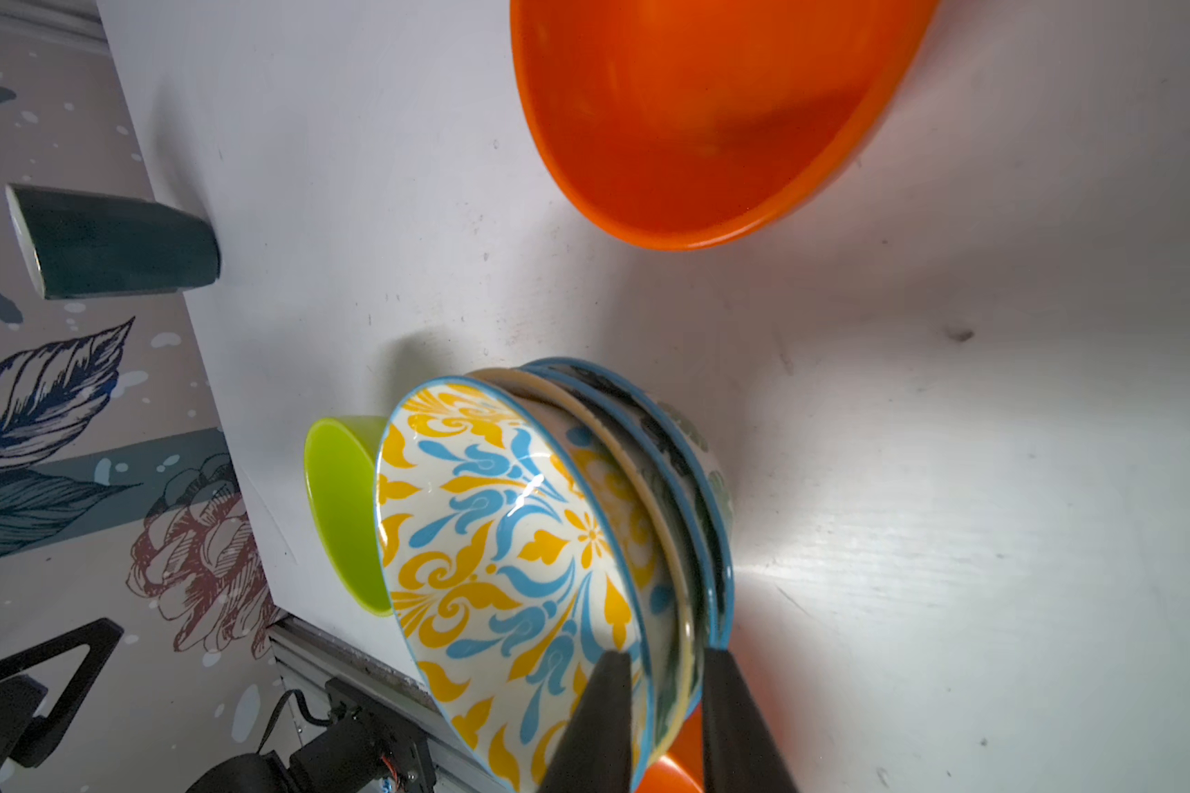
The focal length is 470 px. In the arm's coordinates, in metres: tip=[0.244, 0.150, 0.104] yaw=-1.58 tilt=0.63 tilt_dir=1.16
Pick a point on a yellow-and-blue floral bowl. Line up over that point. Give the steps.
Yellow-and-blue floral bowl: at (500, 545)
Spot straight below the gripper: (714, 615)
Error right in the picture: about -0.101 m
Error up in the picture: about -0.019 m (as if seen from straight overhead; perspective puts the point's pixel above the landing spot)
Picture right, in the arm's axes = (cos(yaw), sin(yaw)) = (cos(-1.58), sin(-1.58)) = (-0.009, -1.000)
Picture up, in the arm's axes = (-sin(yaw), cos(yaw)) = (1.000, -0.009)
Move = error right * picture right + error up * picture up = -0.101 * (-0.009, -1.000) + (-0.019) * (1.000, -0.009) = (-0.018, 0.101) m
Goal = tip + move = (0.244, 0.150) + (-0.018, 0.101) = (0.226, 0.251) m
Length of the move = sqrt((-0.018)^2 + 0.101^2) = 0.103 m
Lined up before the move (within 0.02 m)? 0.103 >= 0.02, so no
